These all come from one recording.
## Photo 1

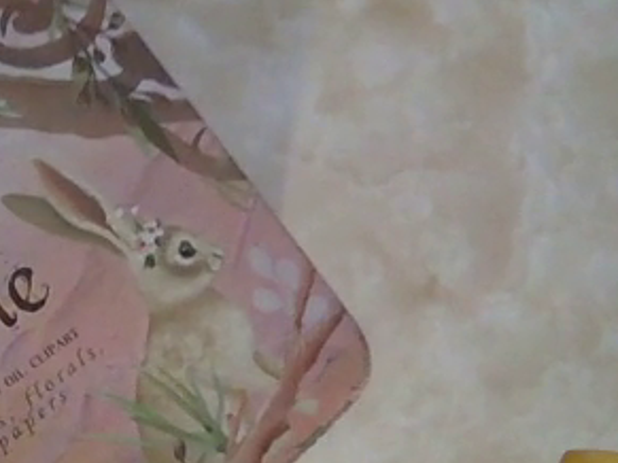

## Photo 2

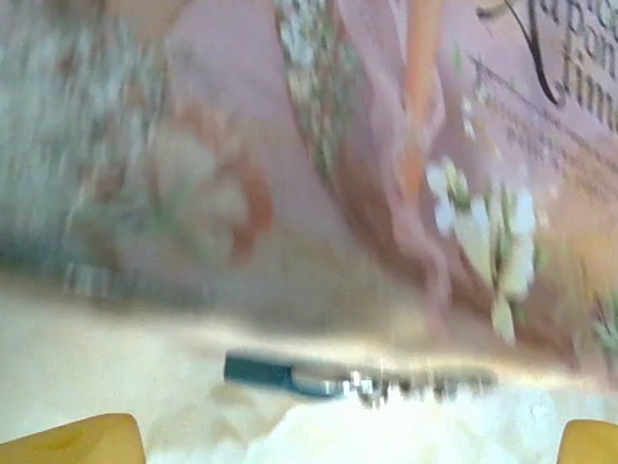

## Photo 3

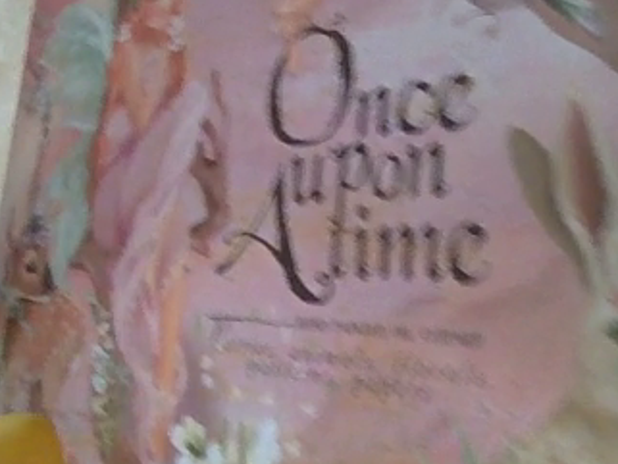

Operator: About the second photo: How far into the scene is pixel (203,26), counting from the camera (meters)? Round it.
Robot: 0.07 m, roughly.
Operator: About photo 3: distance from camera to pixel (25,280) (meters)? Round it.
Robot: 0.24 m from the camera.
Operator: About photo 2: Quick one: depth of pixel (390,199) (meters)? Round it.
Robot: Roughly 0.09 m.
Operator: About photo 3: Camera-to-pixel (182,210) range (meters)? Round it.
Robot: Estimated at 0.19 m.
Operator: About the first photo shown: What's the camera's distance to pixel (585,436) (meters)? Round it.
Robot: It's about 0.36 m away.
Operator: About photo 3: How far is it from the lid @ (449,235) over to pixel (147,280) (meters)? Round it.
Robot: Roughly 0.09 m in a straight line.
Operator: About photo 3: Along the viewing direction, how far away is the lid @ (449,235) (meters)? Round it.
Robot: About 0.14 m.
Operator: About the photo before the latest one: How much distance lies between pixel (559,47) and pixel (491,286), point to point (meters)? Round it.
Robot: About 0.07 m, straight-line.
